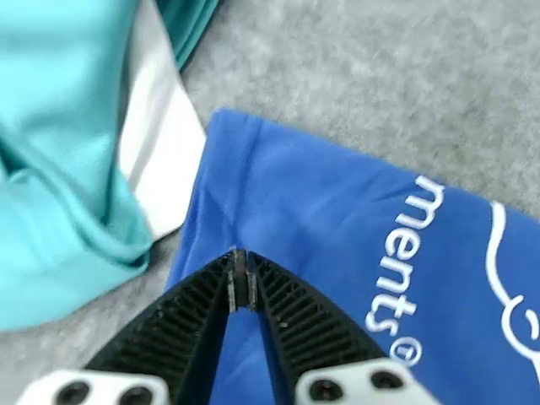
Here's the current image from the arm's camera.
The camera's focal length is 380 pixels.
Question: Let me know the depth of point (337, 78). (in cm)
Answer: I'd say 15.8 centimeters.

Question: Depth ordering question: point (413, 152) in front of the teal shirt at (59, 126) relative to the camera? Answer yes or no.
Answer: No

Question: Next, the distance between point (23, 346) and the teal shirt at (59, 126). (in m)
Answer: Somewhere around 0.086 meters.

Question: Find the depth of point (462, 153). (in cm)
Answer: The depth is 16.2 centimeters.

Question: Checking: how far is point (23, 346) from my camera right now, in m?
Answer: Estimated at 0.145 meters.

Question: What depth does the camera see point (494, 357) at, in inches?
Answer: That's 6.1 inches.

